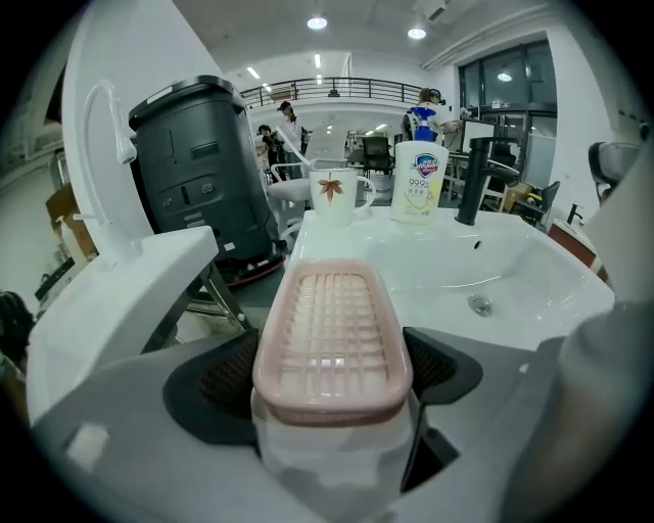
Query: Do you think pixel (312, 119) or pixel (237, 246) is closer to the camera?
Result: pixel (237, 246)
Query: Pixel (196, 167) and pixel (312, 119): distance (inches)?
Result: 216.2
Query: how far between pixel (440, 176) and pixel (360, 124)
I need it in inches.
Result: 217.2
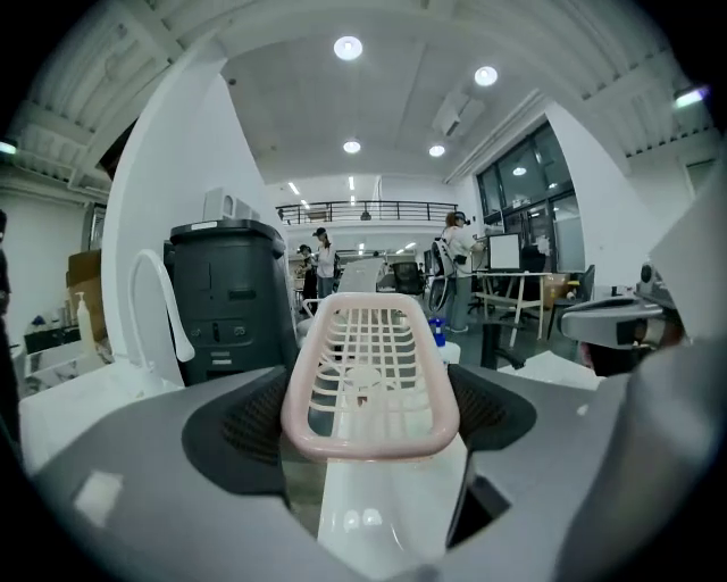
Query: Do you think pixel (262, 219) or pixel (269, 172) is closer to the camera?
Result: pixel (262, 219)
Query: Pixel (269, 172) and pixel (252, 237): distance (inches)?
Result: 259.2
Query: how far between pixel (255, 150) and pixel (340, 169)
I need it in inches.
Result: 116.9
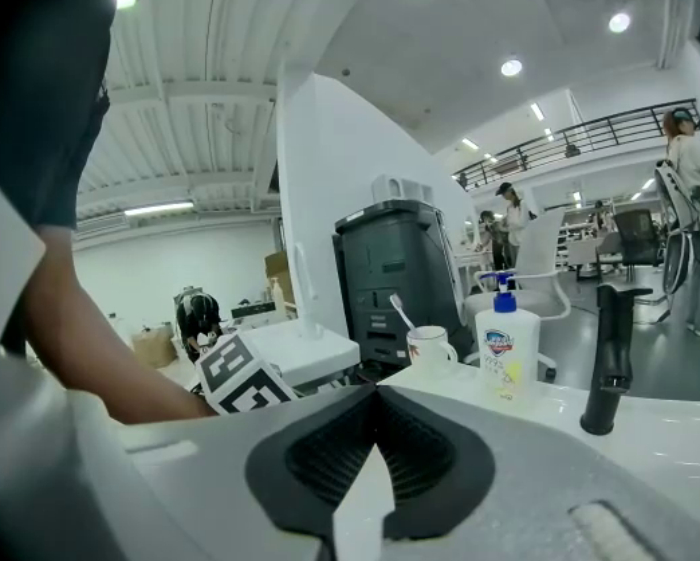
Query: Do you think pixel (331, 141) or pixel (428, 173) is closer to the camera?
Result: pixel (331, 141)
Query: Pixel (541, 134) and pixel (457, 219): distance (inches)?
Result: 153.8
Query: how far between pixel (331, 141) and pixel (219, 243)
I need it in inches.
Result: 122.8
